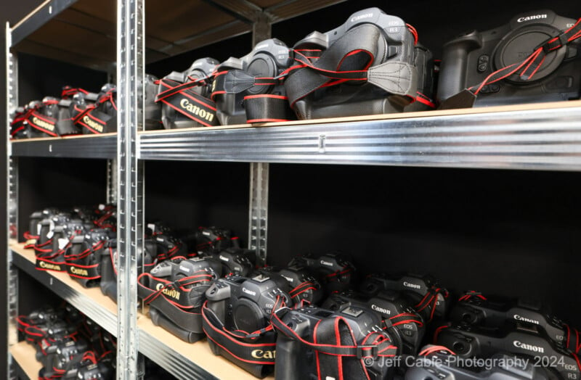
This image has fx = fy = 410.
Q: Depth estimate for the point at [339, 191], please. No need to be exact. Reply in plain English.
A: It's about 33 inches away.
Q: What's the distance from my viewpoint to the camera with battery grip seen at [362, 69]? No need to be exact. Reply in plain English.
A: Close to 17 inches.
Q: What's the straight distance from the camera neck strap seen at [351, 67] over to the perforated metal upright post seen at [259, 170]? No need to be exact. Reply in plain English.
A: Roughly 21 inches.
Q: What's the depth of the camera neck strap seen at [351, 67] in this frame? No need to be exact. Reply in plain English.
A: I'd estimate 17 inches.
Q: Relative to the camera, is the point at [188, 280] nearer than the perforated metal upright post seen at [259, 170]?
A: yes
